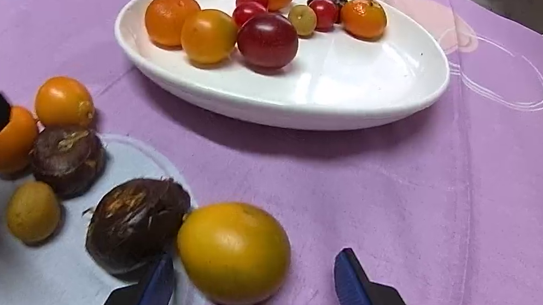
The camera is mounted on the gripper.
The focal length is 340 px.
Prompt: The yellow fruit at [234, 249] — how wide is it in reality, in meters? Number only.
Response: 0.04

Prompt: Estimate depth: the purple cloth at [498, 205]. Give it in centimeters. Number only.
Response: 16

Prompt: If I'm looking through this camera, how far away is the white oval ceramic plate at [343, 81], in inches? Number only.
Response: 9

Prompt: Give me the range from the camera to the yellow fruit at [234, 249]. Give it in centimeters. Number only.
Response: 11

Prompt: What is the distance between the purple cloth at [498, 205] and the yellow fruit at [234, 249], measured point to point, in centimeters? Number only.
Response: 16

